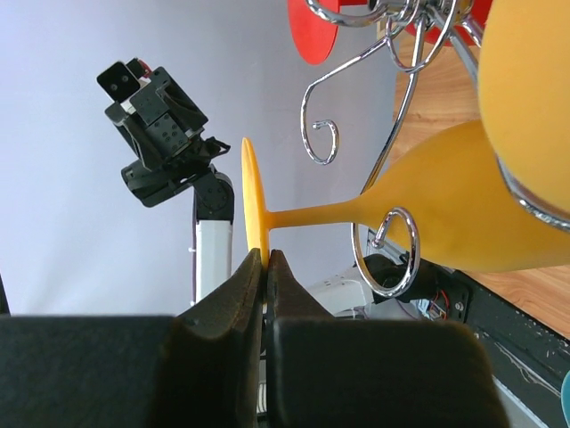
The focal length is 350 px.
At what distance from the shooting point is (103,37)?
715 mm

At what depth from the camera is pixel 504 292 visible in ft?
1.653

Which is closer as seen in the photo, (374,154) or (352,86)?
(352,86)

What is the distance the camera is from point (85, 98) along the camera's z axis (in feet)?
2.426

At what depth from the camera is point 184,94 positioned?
1.396 ft

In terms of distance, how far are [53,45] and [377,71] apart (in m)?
0.715

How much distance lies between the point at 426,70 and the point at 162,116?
0.529 meters

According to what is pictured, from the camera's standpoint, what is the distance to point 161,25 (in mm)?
731

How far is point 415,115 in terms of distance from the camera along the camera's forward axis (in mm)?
724

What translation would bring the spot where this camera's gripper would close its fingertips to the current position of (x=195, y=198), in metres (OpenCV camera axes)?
(-0.124, -0.039, 0.370)

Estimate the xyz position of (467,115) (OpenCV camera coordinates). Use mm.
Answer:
(308, -160, 572)

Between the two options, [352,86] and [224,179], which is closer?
[224,179]

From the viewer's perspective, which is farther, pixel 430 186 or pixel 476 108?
pixel 476 108

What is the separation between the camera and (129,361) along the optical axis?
0.032 metres

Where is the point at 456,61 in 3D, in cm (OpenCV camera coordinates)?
(30.3, -26.2, 59.8)

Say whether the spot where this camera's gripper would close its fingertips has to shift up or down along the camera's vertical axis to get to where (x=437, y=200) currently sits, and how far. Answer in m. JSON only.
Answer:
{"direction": "up", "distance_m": 0.024}

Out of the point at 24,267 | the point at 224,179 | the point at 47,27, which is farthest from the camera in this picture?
the point at 24,267

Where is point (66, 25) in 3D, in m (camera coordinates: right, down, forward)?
(-0.439, -0.378, 0.697)

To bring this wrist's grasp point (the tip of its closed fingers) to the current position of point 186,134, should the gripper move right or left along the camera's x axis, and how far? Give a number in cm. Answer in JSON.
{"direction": "left", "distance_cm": 11.0}

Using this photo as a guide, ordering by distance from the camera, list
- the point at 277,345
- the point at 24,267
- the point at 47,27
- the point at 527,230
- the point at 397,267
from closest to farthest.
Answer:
the point at 277,345
the point at 527,230
the point at 397,267
the point at 47,27
the point at 24,267

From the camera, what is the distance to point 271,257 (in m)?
0.133

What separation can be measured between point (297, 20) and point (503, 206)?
190 millimetres

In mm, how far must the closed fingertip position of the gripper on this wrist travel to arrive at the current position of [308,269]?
828

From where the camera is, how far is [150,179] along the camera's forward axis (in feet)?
1.613

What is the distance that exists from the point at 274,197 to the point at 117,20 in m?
0.515

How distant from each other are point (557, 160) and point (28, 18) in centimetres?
91.1

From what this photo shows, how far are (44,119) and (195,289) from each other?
0.521 metres
